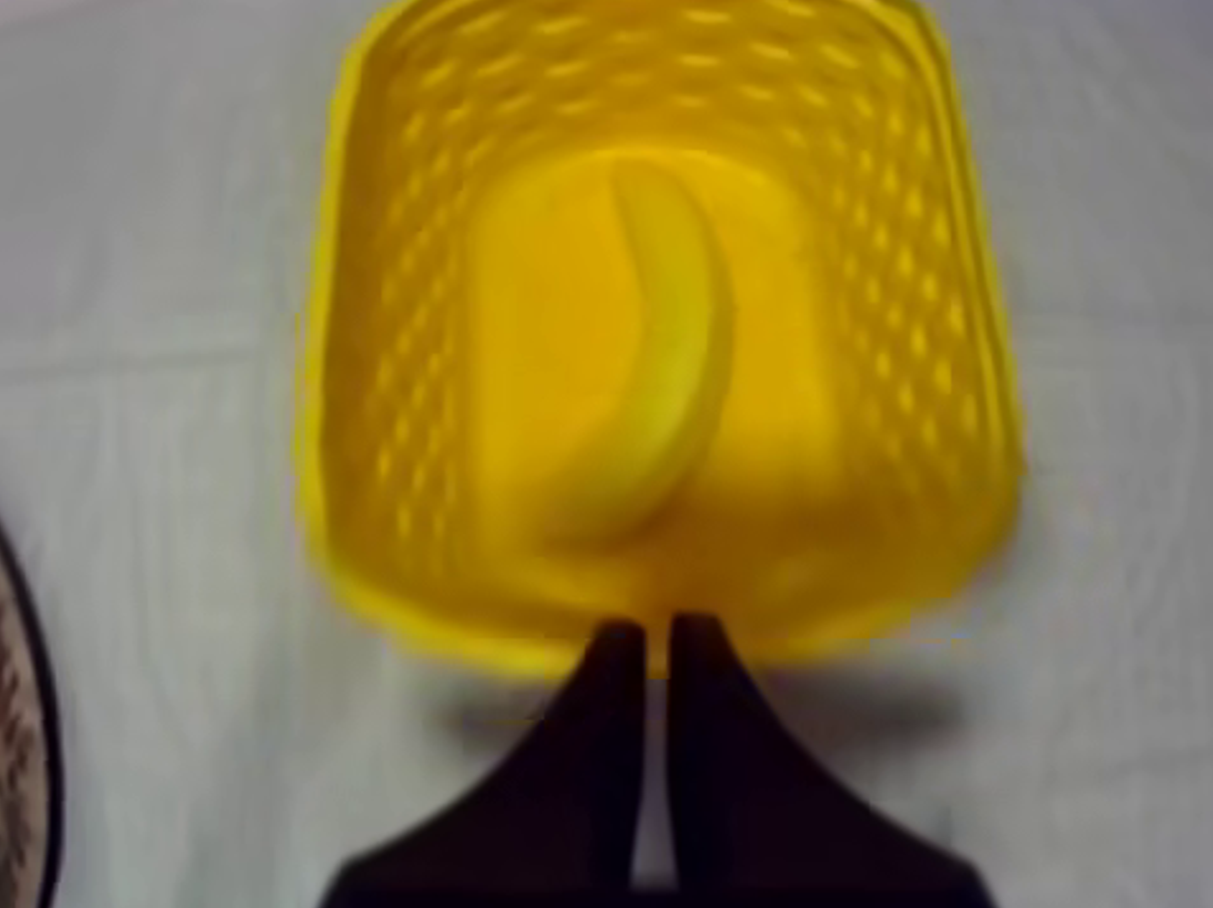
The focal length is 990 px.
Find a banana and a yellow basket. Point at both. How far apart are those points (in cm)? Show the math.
Banana: at (652, 370), depth ≈ 34.0 cm
Yellow basket: at (385, 370), depth ≈ 26.7 cm
Difference across the image ≈ 7.2 cm
Depth difference = 34.0 - 26.7 = 7.3 cm
Straight-line distance = √(difference across the image² + depth difference²) = √(7.2² + 7.3²) = 10.3 cm
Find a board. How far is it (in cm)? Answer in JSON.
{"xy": [16, 649], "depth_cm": 30.7}
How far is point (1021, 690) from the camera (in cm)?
32.5
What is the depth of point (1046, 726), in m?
0.323
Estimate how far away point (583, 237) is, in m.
0.354
